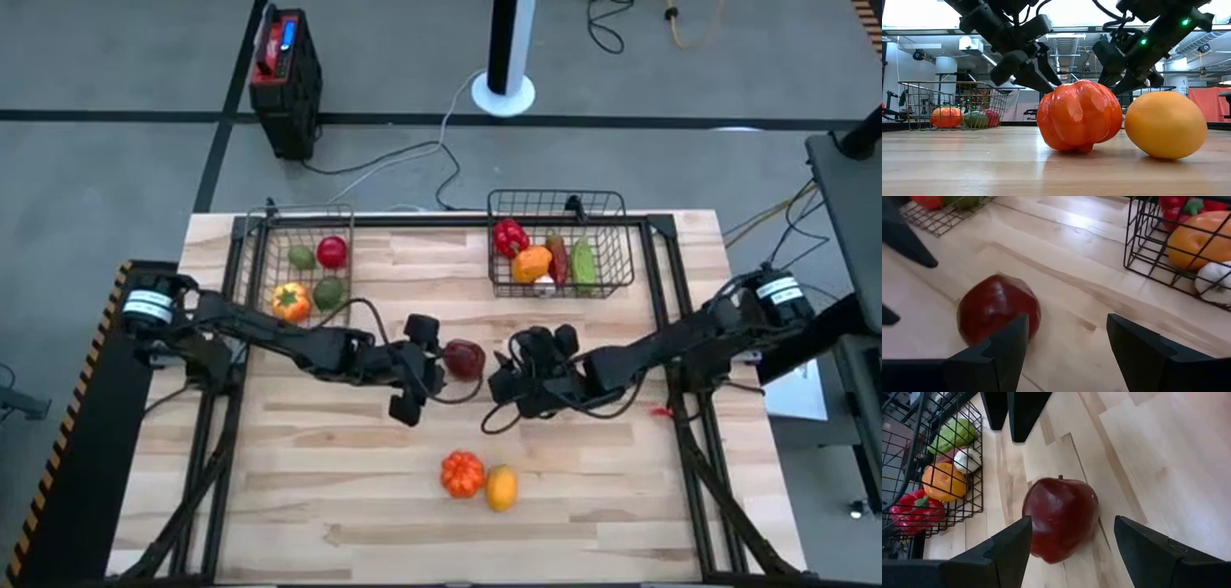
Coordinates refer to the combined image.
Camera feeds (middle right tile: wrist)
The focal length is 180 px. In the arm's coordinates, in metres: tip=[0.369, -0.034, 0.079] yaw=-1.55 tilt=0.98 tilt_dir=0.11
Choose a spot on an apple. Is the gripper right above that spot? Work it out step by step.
Apple: at (998, 308)
Where the gripper would land: (1077, 361)
Error right in the image ≈ -0.061 m
Error up in the image ≈ 0.024 m
Image right, in the arm's axes = (cos(yaw), sin(yaw)) = (cos(-1.55), sin(-1.55)) = (0.021, -1.000)
Image up, in the arm's axes = (-sin(yaw), cos(yaw)) = (1.000, 0.021)
Move = error right * image right + error up * image up = -0.061 * (0.021, -1.000) + 0.024 * (1.000, 0.021) = (0.023, 0.062) m
New position = tip + move = (0.369, -0.034) + (0.023, 0.062) = (0.392, 0.028) m
Length of the move = sqrt(0.023^2 + 0.062^2) = 0.066 m
Lined up (within 0.02 m)? 0.066 >= 0.02, so no
